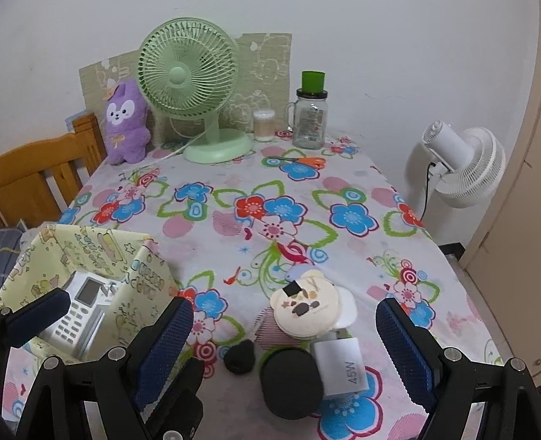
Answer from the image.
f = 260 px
pixel <311, 67> vs pixel <155, 180> nearer ... Pixel <155, 180>
depth diff pixel <403, 162> - pixel <355, 260> ... 47.8 centimeters
estimated depth of pixel <389, 227> ... 38.1 centimeters
larger camera distance pixel <339, 351> or pixel <405, 182> ... Pixel <405, 182>
dist pixel <311, 67> to pixel <339, 351> ... 65.7 centimeters
